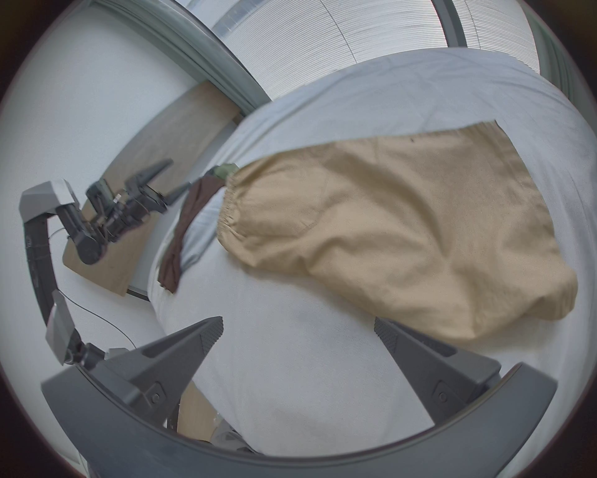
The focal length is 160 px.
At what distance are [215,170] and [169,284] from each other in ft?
1.299

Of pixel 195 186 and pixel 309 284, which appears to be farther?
pixel 195 186

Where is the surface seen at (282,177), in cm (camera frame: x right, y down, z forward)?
(-2.6, -10.1, 25.8)

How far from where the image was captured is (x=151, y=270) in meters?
0.628

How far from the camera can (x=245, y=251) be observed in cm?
24.7

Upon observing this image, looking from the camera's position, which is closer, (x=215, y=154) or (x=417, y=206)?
(x=417, y=206)

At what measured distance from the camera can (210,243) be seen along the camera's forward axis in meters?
0.385

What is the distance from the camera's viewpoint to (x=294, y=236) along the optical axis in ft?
0.643

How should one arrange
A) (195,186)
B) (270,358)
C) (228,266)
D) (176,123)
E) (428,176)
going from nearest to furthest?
1. (428,176)
2. (270,358)
3. (228,266)
4. (195,186)
5. (176,123)

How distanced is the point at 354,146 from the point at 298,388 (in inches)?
12.10

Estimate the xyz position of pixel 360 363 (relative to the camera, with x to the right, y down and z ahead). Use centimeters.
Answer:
(5.7, 11.3, 11.8)

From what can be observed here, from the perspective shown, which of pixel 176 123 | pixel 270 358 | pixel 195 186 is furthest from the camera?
pixel 176 123

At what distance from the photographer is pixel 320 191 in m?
0.210

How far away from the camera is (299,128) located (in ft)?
1.337

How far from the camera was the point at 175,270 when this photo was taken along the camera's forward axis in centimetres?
39.6

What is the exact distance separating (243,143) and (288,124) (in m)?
0.285

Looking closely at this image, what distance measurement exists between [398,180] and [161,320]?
2.228 feet

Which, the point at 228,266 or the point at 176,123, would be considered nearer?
the point at 228,266

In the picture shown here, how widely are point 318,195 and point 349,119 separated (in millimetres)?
239

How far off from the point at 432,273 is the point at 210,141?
4.174 feet

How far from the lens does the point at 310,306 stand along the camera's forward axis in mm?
173

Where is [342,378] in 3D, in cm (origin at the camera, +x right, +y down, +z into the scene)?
(4.2, 13.1, 11.9)

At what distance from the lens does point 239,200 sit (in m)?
0.284
